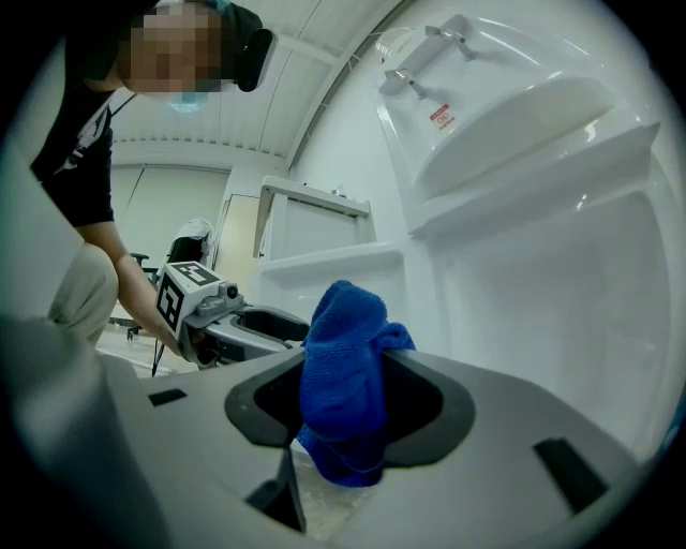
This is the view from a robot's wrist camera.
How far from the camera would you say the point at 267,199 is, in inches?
Approx. 23.4 inches.

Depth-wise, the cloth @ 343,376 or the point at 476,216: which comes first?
The cloth @ 343,376.

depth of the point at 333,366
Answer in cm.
Approx. 7.9 centimetres.

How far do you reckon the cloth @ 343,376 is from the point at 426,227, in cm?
Approx. 16.5 centimetres.

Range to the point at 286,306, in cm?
Approx. 27.5 centimetres.

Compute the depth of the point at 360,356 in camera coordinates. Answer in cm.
Approx. 8.4 centimetres.

